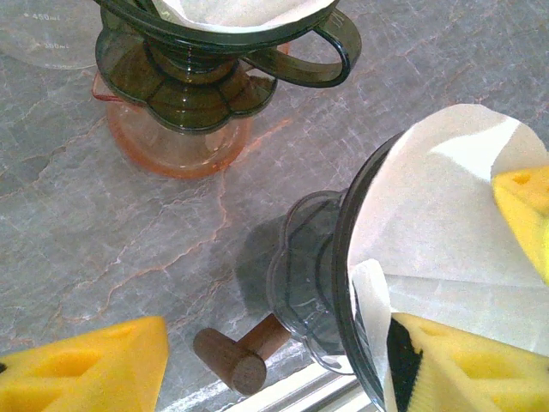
Question: Tell me how far into the scene the brown wooden handle sits, measured from the camera. Measure in centimeters.
Answer: Approx. 16.3 cm.

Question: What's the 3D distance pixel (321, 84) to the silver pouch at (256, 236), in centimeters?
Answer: No silver pouch visible.

Question: Give the pixel coordinates of a white paper coffee filter.
Answer: (446, 215)

Question: Next, the distance between pixel (330, 166) and pixel (497, 349). Measure in centimeters.
Answer: Approx. 23.5 cm.

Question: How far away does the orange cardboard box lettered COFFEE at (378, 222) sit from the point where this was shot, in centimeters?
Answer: No orange cardboard box lettered COFFEE in view.

